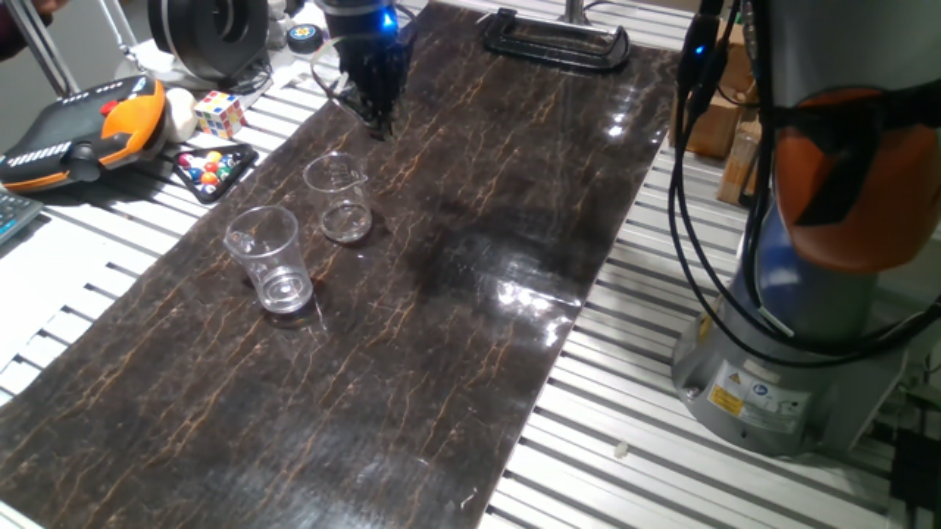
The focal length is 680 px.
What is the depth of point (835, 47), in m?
0.453
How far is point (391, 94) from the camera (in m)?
0.809
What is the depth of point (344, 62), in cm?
73.7
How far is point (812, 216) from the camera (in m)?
0.498
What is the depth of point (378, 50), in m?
0.726
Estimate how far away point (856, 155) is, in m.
0.466
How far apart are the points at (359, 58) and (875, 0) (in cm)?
49.2
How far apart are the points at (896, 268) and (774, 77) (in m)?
0.165
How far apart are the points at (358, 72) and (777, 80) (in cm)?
43.7
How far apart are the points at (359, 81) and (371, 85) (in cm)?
1.6
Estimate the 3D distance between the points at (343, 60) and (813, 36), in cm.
46.9
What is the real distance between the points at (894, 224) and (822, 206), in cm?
4.7
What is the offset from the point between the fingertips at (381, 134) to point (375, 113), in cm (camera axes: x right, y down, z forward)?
-0.1, -1.6, -4.6
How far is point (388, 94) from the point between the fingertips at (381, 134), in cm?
5.7
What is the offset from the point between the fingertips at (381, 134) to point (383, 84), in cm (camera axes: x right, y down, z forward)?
0.8, -5.0, -4.7
